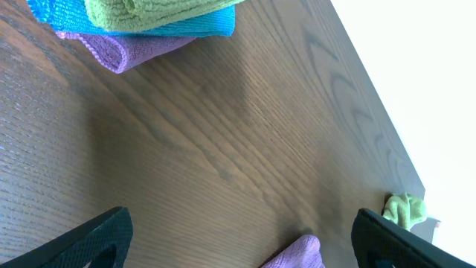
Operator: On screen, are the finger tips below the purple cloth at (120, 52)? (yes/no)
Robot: Yes.
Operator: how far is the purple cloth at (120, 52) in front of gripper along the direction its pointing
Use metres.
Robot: About 0.112 m.
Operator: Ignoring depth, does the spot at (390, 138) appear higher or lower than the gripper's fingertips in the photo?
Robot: Higher.
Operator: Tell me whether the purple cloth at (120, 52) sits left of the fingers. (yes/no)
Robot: Yes.
